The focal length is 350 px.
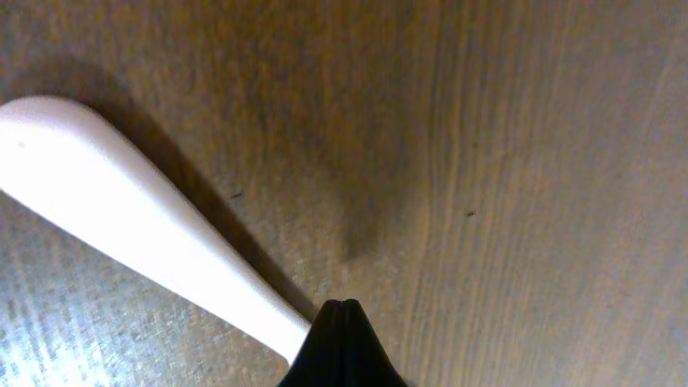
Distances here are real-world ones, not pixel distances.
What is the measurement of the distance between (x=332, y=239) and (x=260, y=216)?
0.02m

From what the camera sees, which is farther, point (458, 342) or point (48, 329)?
point (458, 342)

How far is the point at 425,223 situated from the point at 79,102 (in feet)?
0.31

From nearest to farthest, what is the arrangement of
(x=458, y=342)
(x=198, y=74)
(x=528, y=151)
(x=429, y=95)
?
(x=198, y=74) < (x=429, y=95) < (x=528, y=151) < (x=458, y=342)

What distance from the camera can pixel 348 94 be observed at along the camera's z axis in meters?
0.09

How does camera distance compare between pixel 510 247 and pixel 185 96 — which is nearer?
pixel 185 96

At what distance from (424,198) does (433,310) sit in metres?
0.05

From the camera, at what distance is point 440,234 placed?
11.8cm

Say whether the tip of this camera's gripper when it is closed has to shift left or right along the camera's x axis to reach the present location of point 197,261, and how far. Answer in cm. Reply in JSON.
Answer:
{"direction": "left", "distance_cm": 3.7}

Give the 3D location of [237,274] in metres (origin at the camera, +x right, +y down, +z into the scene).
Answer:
(-0.029, 0.022, 0.094)

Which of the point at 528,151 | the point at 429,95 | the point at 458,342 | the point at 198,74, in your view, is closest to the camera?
the point at 198,74

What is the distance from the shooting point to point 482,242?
0.13m

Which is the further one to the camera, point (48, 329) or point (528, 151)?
point (528, 151)

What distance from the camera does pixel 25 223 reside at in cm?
7.5

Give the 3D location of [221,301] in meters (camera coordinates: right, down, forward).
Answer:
(-0.034, 0.030, 0.097)

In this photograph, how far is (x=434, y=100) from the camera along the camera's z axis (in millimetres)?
100

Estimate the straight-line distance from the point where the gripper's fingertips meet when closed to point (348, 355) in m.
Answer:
0.03

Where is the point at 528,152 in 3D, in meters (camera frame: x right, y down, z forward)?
(0.063, -0.015, 0.119)

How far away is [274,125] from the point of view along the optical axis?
0.282 feet

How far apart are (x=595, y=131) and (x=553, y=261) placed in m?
0.06

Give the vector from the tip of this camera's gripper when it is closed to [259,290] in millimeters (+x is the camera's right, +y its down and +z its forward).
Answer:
(-23, -6, 4)

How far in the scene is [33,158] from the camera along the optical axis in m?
0.07

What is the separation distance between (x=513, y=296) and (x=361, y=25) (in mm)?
122

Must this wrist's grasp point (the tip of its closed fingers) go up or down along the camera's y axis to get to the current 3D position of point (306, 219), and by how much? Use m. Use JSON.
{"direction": "up", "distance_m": 0.027}

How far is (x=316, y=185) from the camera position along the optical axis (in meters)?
0.10

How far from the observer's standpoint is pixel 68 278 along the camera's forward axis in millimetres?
82

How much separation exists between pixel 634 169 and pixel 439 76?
0.11 m
